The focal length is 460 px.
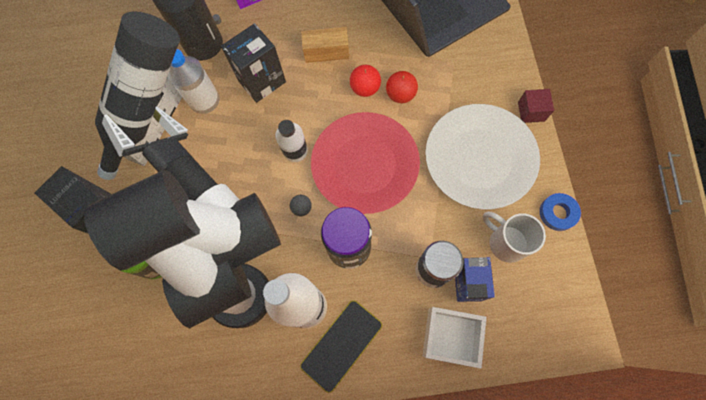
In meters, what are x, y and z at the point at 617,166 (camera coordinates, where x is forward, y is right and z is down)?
(1.580, 0.914, -0.117)

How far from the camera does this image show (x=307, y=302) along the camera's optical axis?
0.646m

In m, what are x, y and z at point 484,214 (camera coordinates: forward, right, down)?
(0.827, 0.239, 0.026)

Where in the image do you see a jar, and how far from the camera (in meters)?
(346, 237), 0.728 meters

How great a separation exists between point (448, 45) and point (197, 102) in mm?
542

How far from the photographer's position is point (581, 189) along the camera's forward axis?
1.560m

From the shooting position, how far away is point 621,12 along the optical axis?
1.756m

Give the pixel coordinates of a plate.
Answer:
(365,162)

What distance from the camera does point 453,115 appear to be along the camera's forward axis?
924 millimetres

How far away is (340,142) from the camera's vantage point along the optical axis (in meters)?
0.929

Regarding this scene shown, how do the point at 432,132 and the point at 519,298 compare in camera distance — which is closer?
the point at 519,298

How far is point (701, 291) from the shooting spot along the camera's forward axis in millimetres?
1322

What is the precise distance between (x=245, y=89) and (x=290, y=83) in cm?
9.8

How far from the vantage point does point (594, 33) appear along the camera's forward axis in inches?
68.25

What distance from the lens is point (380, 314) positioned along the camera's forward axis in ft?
2.755

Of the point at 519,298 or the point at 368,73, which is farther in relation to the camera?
the point at 368,73

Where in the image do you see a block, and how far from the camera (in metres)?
(325,44), 0.946 metres

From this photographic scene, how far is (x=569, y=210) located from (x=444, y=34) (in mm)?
451

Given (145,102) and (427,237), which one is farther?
(427,237)

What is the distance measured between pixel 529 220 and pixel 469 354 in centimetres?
26.0
